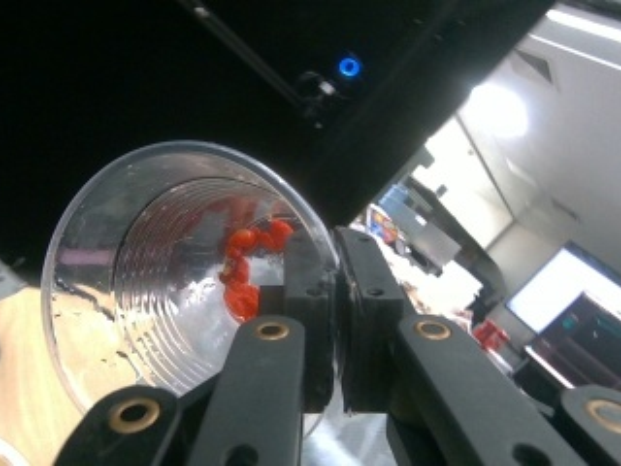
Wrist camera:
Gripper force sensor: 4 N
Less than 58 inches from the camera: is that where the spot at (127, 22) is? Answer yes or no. Yes.
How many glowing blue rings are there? There is one glowing blue ring.
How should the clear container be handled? Grip its rim gently and avoid tipping it, so that it doesn't crack or spill what's inside.
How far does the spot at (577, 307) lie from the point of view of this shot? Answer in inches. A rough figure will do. 61
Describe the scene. A dark gripper with brass-coloured fittings is holding the rim of a clear cup with some red-orange pieces inside. Behind it is a cluttered indoor workspace with lit screens and bright ceiling lights. A large black surface with a glowing blue ring fills the upper left.
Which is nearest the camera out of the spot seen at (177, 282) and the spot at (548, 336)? spot seen at (177, 282)
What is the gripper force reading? 4 N
